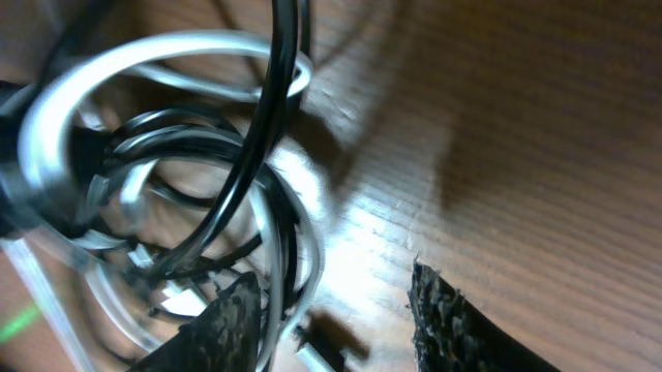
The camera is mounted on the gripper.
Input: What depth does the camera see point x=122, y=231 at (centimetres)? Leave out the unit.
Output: 14.5
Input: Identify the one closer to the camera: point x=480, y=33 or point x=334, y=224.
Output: point x=480, y=33
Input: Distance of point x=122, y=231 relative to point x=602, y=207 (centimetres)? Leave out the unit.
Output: 17.9
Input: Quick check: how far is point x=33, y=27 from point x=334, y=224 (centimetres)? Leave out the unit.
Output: 13.4
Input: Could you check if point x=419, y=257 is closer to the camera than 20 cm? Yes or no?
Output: Yes
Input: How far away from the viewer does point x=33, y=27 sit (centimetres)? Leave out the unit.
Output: 12.4
